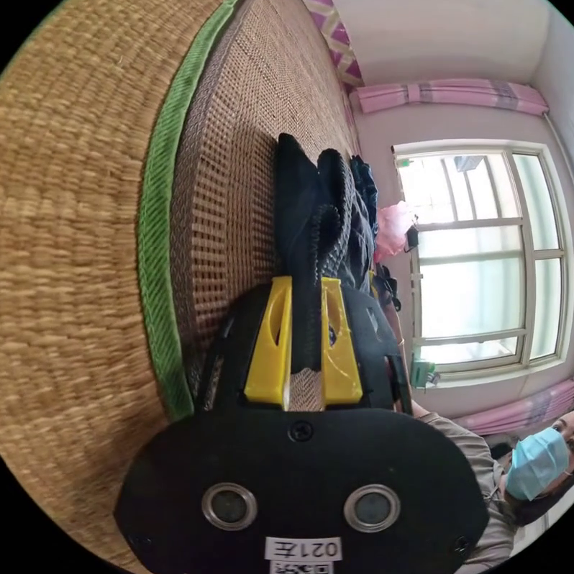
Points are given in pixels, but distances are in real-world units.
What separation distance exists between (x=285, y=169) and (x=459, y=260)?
222.6 cm

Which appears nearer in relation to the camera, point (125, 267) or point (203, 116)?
point (125, 267)

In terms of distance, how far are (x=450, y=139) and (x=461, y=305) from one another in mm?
1754

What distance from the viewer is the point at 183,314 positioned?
11.6 centimetres

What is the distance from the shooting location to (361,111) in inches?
63.31

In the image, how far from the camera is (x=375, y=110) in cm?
152.2

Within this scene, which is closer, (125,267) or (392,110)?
(125,267)

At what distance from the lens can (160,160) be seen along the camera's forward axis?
0.307 feet

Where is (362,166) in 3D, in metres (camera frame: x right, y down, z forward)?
(0.328, -0.534, 0.762)

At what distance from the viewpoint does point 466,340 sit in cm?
156.9

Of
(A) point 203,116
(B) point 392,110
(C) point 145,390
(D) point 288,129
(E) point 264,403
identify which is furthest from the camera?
(B) point 392,110

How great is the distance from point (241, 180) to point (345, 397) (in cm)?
18.0

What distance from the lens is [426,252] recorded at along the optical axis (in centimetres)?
172.5

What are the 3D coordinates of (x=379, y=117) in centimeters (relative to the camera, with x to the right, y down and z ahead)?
(94.6, -180.6, 154.8)

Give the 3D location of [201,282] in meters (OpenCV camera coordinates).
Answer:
(-0.057, -0.003, 0.129)

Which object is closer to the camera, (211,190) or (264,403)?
(264,403)

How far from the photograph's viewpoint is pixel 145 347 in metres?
0.09

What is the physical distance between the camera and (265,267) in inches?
7.76

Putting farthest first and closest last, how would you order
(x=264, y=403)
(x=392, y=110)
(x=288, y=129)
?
(x=392, y=110) > (x=288, y=129) > (x=264, y=403)

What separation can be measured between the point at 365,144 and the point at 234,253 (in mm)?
2247

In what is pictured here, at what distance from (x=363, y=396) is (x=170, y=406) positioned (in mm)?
106

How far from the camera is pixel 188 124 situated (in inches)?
4.23

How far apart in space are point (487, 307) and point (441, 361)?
77.9 cm
